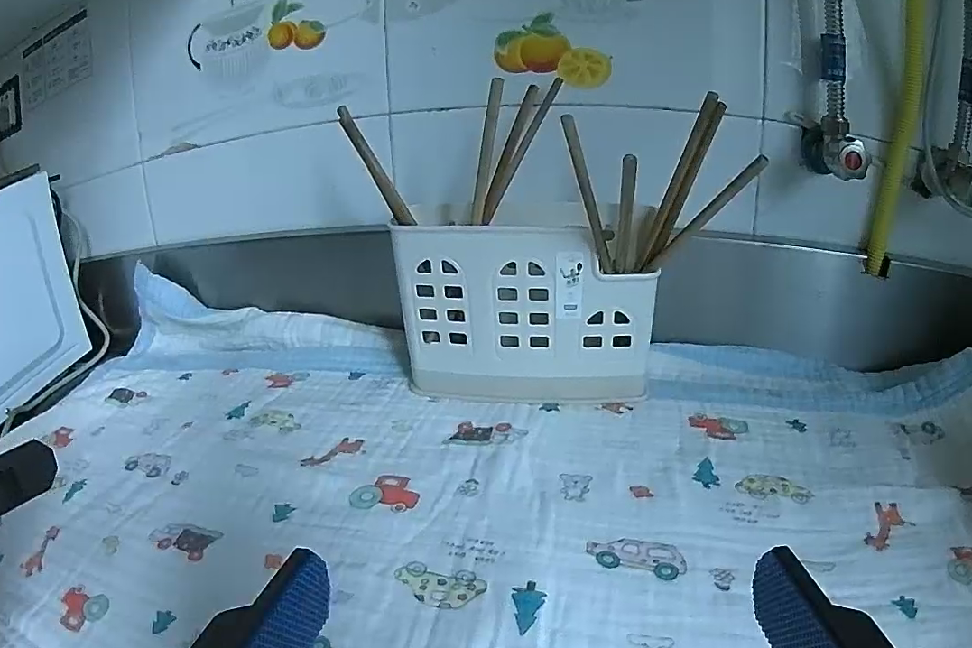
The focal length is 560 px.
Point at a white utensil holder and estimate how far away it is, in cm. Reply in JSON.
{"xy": [511, 310], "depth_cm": 39.5}
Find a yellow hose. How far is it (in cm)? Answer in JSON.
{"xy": [917, 29], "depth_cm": 29.1}
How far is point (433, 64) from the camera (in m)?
0.415
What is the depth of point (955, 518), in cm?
29.5
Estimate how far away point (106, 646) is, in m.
0.222
